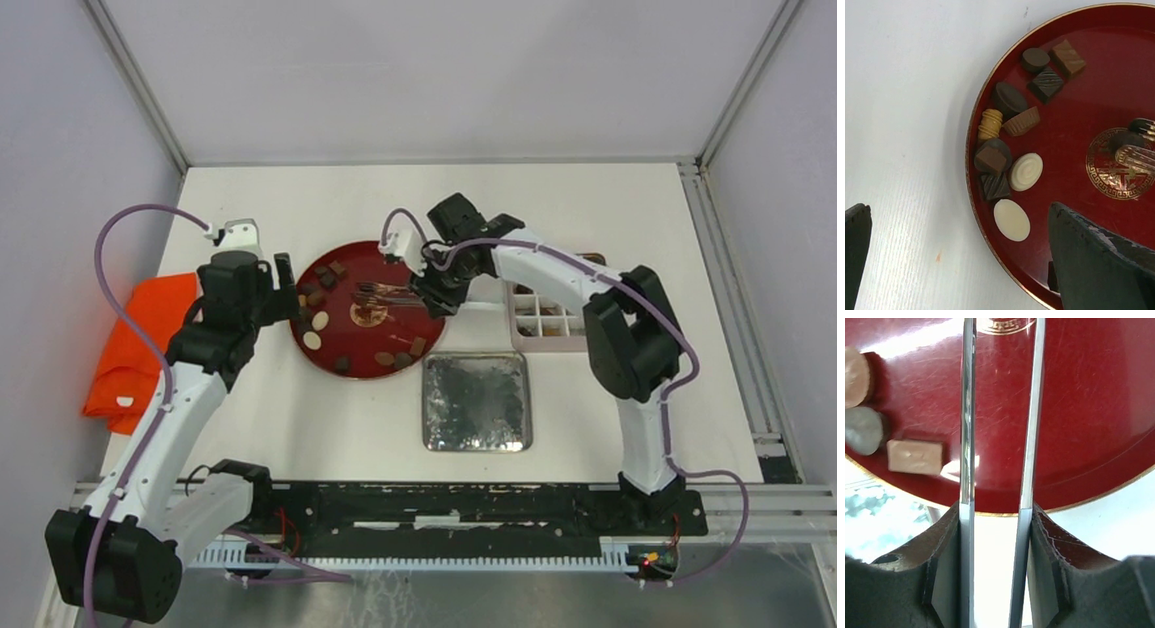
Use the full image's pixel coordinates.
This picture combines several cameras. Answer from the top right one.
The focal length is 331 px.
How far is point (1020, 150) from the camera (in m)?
0.317
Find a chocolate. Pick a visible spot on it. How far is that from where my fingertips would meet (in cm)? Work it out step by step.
Where the fingertips would meet: pixel (957, 209), depth ≈ 14.9 cm
Chocolate: pixel (1026, 171), depth ≈ 30.5 cm
Ahead = object depth - fingertip depth = 30.5 - 14.9 = 15.6 cm
Right of the fingertips ≈ 6.1 cm
Down from the fingertips ≈ -1.6 cm
Distance = sqrt(ahead^2 + right^2 + down^2) = sqrt(15.6^2 + 6.1^2 + (-1.6)^2) = 16.8 cm
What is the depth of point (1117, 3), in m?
0.313
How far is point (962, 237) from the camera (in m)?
0.312
